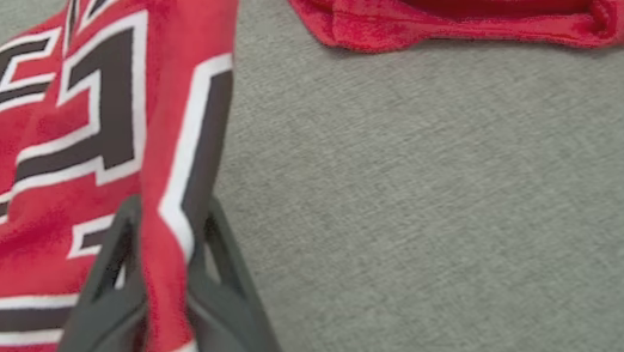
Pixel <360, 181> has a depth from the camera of 7 in.
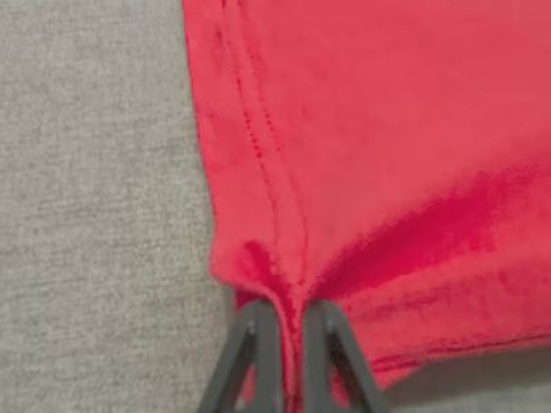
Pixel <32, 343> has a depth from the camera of 5 in.
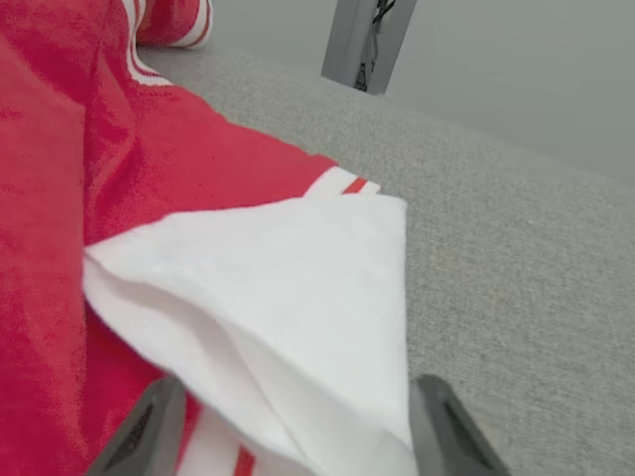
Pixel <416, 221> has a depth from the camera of 8 in.
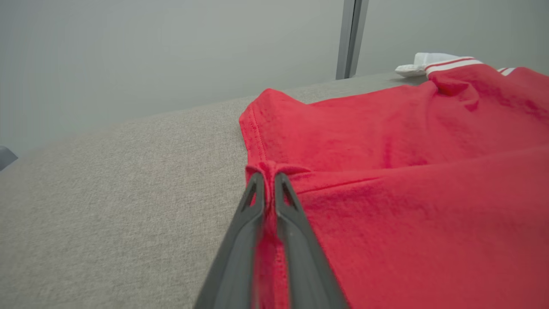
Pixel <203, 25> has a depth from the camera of 18 in.
